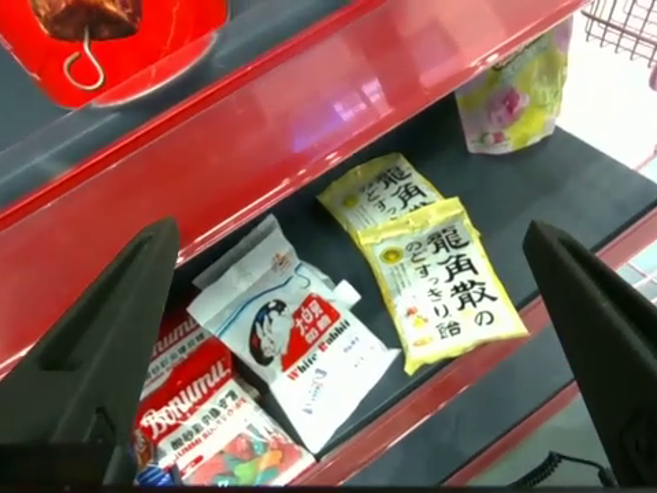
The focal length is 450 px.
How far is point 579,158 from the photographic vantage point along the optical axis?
0.60 meters

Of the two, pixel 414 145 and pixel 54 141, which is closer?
pixel 54 141

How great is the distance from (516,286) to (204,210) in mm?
464

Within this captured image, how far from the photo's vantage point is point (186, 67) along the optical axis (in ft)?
0.43

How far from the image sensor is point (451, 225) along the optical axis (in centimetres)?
55.8

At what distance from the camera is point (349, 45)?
14.4 cm

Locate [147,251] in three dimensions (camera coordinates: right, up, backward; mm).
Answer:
(-45, -1, -110)

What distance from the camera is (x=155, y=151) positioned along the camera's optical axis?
0.430ft

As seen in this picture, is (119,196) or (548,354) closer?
(119,196)

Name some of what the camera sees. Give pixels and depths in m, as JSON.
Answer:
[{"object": "pale green bag", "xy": [513, 89], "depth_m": 0.573}, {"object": "red bag", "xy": [192, 418], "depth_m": 0.474}, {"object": "white bag", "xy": [294, 343], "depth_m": 0.497}, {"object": "yellow packets", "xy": [438, 274], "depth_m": 0.522}]

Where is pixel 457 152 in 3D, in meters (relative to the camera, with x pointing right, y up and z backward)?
(0.184, 0.133, -0.648)

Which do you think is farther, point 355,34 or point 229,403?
point 229,403

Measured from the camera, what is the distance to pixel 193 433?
47.0cm

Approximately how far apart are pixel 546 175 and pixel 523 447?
561 mm

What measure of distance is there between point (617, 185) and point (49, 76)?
62.4 cm

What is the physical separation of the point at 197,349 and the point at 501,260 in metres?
0.38

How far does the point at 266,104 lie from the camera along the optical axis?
5.46 inches

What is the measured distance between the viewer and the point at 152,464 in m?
0.48
